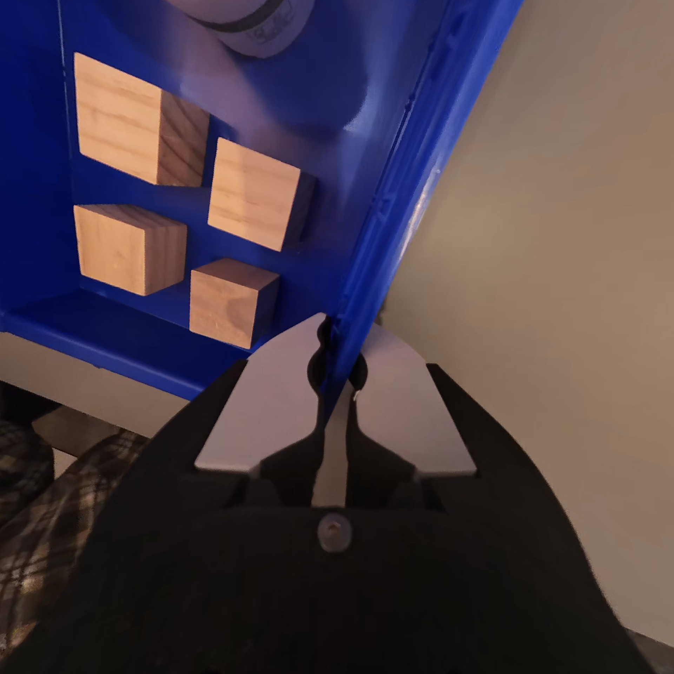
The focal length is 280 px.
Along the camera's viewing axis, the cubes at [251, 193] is 0.131 m out.
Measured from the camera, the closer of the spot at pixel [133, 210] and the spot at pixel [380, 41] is the spot at pixel [380, 41].
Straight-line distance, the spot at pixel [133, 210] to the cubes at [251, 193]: 0.089 m.
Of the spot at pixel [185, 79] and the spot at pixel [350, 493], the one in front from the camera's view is the spot at pixel [185, 79].
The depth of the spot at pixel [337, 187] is 0.156 m.
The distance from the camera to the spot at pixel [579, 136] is 0.139 m.
